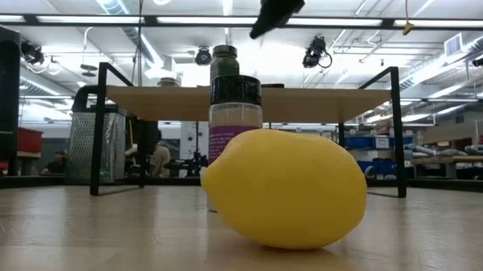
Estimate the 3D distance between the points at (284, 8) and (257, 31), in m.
0.053
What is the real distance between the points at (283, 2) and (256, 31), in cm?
5.9
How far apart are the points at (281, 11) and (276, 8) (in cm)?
1.0
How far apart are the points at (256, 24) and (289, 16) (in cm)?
6.2
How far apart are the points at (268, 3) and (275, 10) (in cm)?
1.6
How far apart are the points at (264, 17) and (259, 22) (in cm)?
1.1
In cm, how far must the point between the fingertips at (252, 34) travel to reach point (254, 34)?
0.6
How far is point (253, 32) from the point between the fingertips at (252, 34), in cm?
0.6
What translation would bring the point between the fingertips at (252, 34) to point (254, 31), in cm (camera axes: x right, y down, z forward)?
0.4, -0.4, -0.5
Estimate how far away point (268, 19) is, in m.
0.456
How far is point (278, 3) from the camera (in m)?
0.455
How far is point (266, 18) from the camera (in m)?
0.456
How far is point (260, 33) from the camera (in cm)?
46.4
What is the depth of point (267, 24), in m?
0.458
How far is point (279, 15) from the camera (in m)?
0.452
